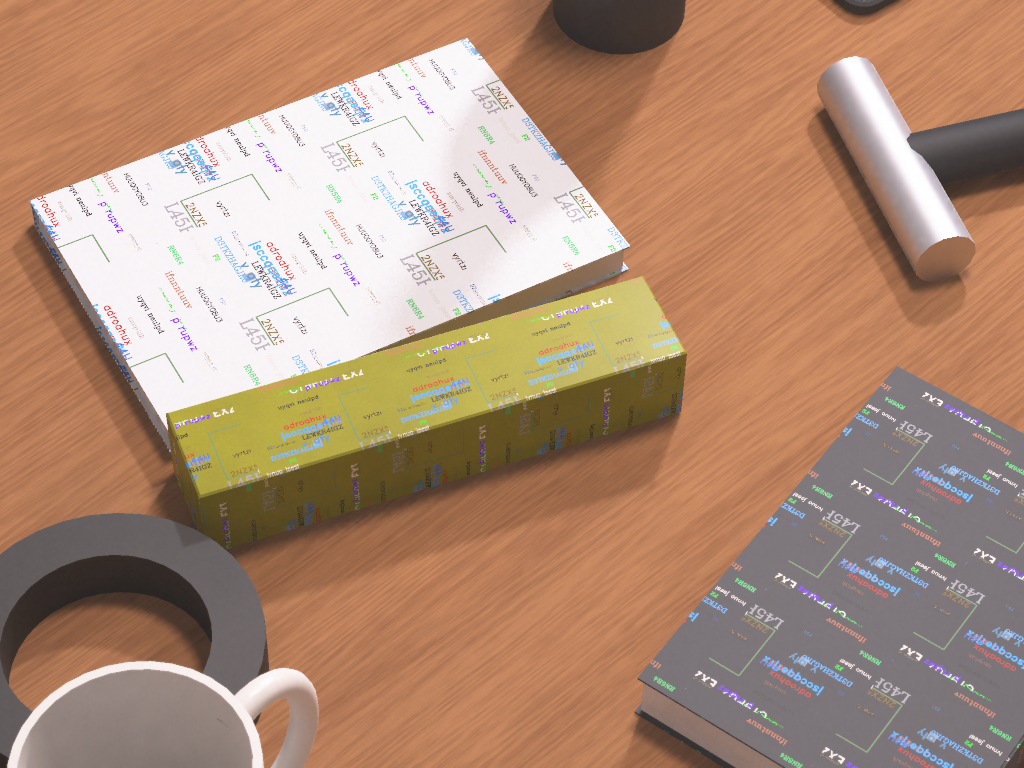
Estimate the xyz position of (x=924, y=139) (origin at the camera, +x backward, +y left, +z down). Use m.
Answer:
(-1.120, -0.174, -0.103)

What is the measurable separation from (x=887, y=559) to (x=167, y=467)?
0.919ft

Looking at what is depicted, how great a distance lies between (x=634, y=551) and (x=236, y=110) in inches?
11.37

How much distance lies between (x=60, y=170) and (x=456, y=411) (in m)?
0.24

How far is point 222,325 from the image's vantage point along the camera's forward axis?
1063 mm

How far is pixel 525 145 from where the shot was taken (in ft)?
3.71

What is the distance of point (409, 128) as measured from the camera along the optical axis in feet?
3.72

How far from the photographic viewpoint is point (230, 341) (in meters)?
1.06

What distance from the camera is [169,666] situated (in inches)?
33.61

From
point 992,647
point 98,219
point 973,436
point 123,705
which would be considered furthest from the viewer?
point 98,219

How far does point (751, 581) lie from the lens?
977 mm

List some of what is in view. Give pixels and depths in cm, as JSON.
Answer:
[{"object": "hammer", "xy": [917, 163], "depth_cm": 111.0}, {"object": "box", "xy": [426, 413], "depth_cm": 100.7}]

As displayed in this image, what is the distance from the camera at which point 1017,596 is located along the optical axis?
97.5 centimetres

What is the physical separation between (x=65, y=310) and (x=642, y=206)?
0.25m

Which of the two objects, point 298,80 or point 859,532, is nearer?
point 859,532

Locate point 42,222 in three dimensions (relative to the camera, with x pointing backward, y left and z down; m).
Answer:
(-1.098, 0.194, -0.067)

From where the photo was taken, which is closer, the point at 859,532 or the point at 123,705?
the point at 123,705

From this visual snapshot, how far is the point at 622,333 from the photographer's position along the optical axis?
3.392 ft
